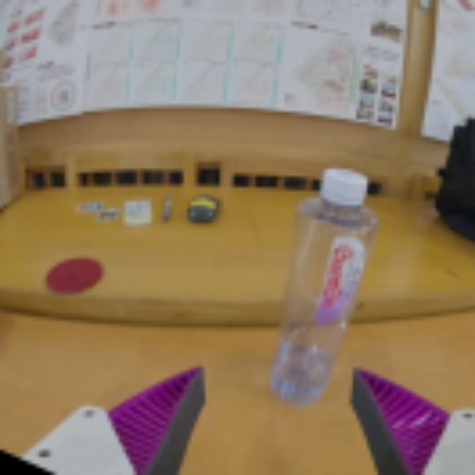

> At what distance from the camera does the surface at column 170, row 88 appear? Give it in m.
~0.697 m
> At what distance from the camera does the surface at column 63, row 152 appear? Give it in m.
~0.764 m
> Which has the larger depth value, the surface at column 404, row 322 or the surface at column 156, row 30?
the surface at column 156, row 30
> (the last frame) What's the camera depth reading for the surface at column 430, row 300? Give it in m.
~0.401 m
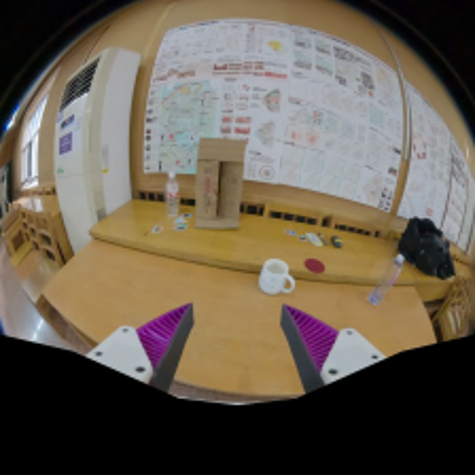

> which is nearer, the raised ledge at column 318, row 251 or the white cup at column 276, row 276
the white cup
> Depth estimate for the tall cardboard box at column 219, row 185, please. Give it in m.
~0.897 m
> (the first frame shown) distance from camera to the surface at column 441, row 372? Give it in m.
~0.317 m
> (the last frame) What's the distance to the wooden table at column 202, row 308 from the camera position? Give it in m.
~0.527 m
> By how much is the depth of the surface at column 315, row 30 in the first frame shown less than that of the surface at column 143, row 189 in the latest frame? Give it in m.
0.479 m
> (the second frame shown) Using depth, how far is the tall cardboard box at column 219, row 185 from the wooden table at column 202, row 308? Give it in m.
~0.600 m
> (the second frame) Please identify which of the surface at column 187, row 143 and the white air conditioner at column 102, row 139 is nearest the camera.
the white air conditioner at column 102, row 139
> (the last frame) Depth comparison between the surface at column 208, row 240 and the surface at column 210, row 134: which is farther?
the surface at column 210, row 134
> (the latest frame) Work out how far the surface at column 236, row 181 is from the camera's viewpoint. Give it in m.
~0.864 m
